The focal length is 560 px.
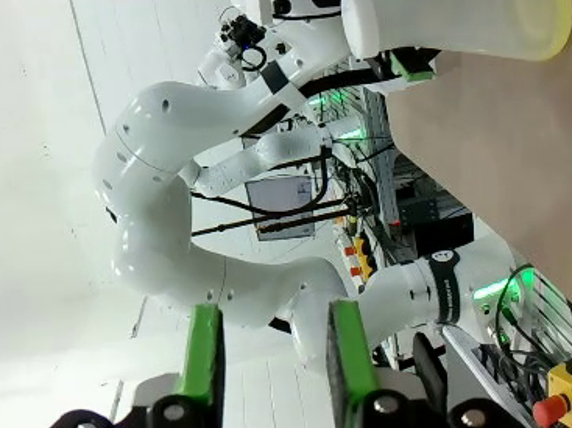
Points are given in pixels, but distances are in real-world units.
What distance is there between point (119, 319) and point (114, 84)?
1936mm

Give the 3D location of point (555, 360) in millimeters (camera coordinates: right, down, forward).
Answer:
(434, 237, 816)

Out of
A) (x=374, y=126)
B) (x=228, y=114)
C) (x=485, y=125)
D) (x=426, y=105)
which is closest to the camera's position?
(x=485, y=125)

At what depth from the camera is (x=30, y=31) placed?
13.280 feet

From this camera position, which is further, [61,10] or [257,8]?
[61,10]

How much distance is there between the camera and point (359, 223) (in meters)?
2.357

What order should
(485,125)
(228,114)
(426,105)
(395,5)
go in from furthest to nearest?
(426,105) > (228,114) > (485,125) > (395,5)

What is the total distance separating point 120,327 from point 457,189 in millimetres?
4014

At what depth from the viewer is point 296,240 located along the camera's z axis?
3.818 meters

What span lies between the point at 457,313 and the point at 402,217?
1.246 meters

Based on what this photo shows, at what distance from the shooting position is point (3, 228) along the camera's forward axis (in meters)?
4.558

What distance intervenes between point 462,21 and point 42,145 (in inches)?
180.19

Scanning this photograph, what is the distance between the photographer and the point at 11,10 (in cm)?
395.0

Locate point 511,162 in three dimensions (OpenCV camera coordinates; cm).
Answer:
(23.9, -5.2, 56.0)

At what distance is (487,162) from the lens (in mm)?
629

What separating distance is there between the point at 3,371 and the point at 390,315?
3.889 metres

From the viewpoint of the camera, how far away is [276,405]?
3.038m

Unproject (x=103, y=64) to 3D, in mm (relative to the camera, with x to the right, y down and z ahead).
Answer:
(-1476, -1212, 4290)

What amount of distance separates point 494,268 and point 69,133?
13.735 feet

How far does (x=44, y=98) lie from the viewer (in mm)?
4267

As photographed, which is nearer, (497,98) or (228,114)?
(497,98)

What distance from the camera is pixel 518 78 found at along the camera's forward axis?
0.499 metres

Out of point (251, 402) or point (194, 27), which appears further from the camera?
point (194, 27)
